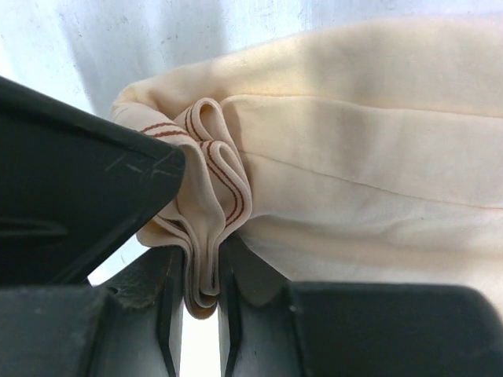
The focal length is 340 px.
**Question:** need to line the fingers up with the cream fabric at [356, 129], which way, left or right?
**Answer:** right

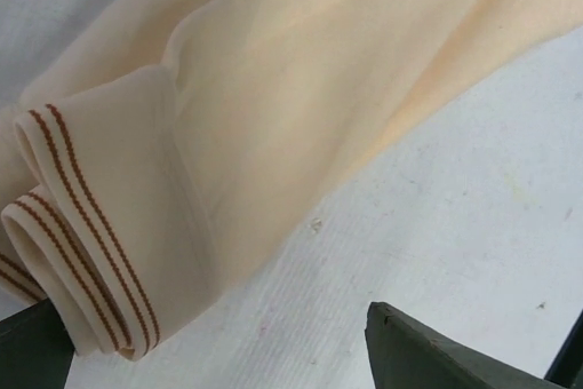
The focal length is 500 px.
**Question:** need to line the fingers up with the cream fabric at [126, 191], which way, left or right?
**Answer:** left

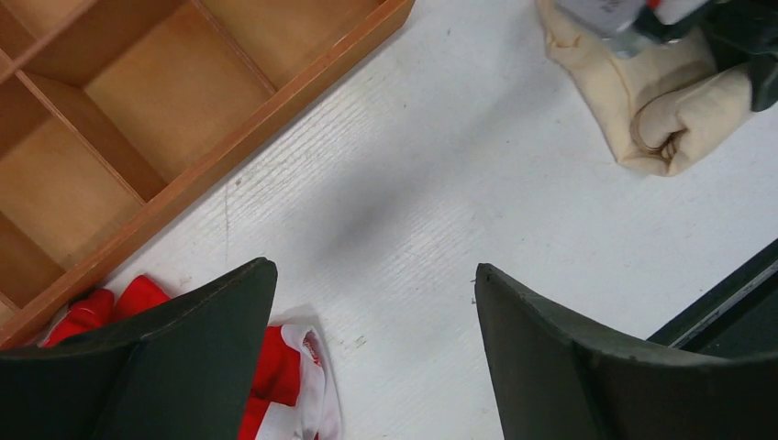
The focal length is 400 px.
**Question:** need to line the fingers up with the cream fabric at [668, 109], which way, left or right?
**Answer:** right

